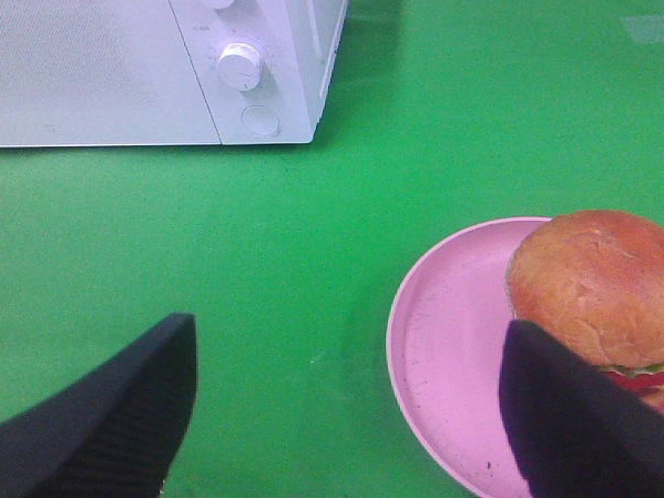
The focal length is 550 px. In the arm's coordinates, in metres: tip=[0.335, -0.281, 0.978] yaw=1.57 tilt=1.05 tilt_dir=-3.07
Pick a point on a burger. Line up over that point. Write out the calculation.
Burger: pixel (605, 287)
Where the gripper would land: below the picture
Offset right in the picture ≈ 0.119 m
Offset up in the picture ≈ 0.102 m
Picture right, in the arm's axes = (cos(yaw), sin(yaw)) = (cos(1.57), sin(1.57)) = (0.001, 1.000)
Picture up, in the arm's axes = (-sin(yaw), cos(yaw)) = (-1.000, 0.001)
Move = offset right · picture right + offset up · picture up = 0.119 · (0.001, 1.000) + 0.102 · (-1.000, 0.001) = (-0.102, 0.119) m
Goal = tip + move = (0.335, -0.281) + (-0.102, 0.119) = (0.233, -0.162) m
Length of the move = √((-0.102)² + 0.119²) = 0.157 m
Lined up to begin with (within 0.02 m)? 0.157 ≥ 0.02, so no
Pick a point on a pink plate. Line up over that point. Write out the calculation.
Pink plate: pixel (441, 343)
Where the gripper would land: below the picture
Offset right in the picture ≈ 0.037 m
Offset up in the picture ≈ 0.119 m
Picture right, in the arm's axes = (cos(yaw), sin(yaw)) = (cos(1.57), sin(1.57)) = (0.001, 1.000)
Picture up, in the arm's axes = (-sin(yaw), cos(yaw)) = (-1.000, 0.001)
Move = offset right · picture right + offset up · picture up = 0.037 · (0.001, 1.000) + 0.119 · (-1.000, 0.001) = (-0.119, 0.037) m
Goal = tip + move = (0.335, -0.281) + (-0.119, 0.037) = (0.216, -0.244) m
Length of the move = √((-0.119)² + 0.037²) = 0.125 m
Lined up to begin with (within 0.02 m)? 0.125 ≥ 0.02, so no
